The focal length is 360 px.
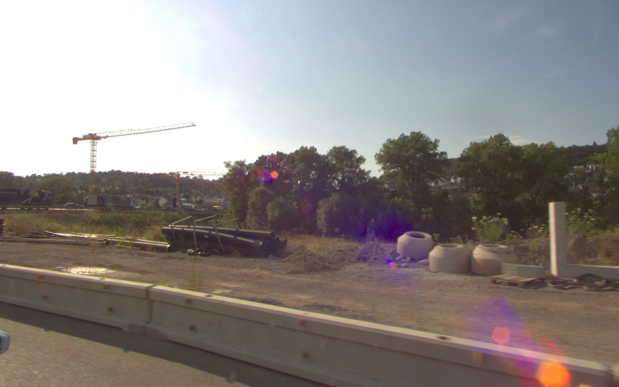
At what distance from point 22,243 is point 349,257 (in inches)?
665

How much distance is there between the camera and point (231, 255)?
1491 centimetres

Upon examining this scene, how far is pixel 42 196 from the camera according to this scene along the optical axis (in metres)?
80.9

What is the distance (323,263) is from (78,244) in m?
14.4

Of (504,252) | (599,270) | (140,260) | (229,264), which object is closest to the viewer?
(599,270)

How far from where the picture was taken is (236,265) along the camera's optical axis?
1147 centimetres

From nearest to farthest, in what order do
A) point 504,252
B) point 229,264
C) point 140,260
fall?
1. point 504,252
2. point 229,264
3. point 140,260

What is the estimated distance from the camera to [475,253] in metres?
11.0

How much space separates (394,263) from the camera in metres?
12.0

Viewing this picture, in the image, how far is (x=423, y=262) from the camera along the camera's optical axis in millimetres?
11540

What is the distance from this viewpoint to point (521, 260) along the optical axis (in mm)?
10408

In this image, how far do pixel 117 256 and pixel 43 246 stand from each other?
6246 mm

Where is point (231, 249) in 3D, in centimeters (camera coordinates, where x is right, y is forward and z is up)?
(-321, 1493, -225)

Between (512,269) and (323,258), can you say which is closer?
(512,269)

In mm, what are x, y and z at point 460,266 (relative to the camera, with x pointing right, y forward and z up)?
(4421, 10223, -2051)

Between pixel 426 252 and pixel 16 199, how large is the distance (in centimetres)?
8922

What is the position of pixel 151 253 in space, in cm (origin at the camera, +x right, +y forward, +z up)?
(-670, 1550, -245)

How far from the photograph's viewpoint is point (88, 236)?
2063 centimetres

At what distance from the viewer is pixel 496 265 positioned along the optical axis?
953 centimetres

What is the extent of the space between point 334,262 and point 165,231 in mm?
9163

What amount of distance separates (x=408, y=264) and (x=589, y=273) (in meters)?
4.77

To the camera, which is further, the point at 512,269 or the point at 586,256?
the point at 586,256

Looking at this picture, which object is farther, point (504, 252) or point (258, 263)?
point (258, 263)
